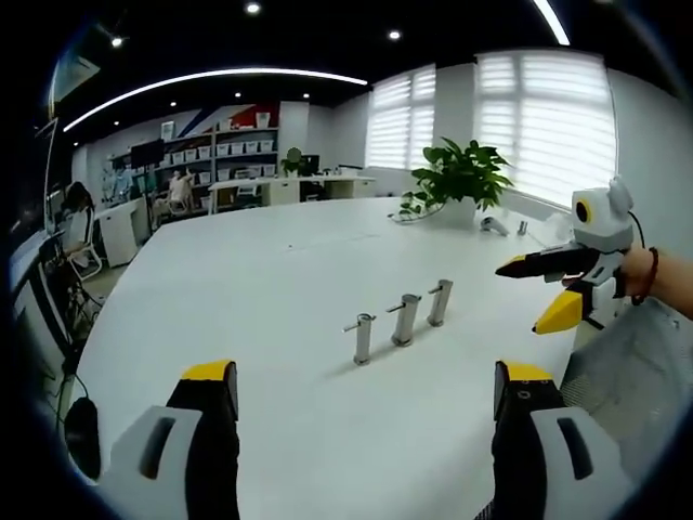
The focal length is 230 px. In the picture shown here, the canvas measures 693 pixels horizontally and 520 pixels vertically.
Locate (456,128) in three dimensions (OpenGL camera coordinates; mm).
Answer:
(1215, 1752, -2383)

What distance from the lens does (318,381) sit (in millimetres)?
210

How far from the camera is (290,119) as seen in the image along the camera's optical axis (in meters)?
4.528

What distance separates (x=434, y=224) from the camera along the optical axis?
2.791 feet

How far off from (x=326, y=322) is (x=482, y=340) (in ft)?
0.715

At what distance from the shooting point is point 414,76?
106.91 inches

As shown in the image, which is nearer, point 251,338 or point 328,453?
point 328,453

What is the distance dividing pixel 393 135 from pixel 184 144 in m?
4.584

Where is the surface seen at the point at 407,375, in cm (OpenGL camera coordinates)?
(4.9, -12.0, -22.3)

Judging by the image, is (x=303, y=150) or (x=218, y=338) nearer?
(x=218, y=338)

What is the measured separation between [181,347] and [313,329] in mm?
187

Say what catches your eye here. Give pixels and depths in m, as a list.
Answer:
- pins [405, 320]: 0.255 m

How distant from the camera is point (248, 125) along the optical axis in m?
4.172

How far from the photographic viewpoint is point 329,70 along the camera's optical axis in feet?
10.413

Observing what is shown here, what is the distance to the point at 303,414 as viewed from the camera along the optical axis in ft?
0.565

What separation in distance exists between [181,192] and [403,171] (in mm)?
4002

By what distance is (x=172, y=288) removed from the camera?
32.6cm

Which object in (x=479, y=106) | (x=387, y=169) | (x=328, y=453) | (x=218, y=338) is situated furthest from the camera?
(x=387, y=169)
